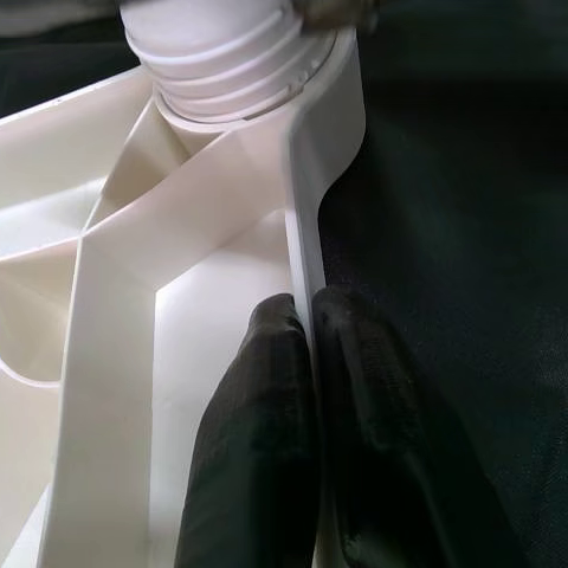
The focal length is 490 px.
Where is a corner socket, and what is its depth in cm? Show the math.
Pixel: (243, 84)
Opposite edges: (142, 65), (320, 65)
Apparent size = 320 - 142 = 178 px
Real size: about 4.3 cm
Depth = focal length * real size / apparent size = 490 * 4.3 / 178 = 11.8 cm
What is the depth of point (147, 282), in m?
0.153
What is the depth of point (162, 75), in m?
0.115
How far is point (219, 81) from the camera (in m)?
0.113
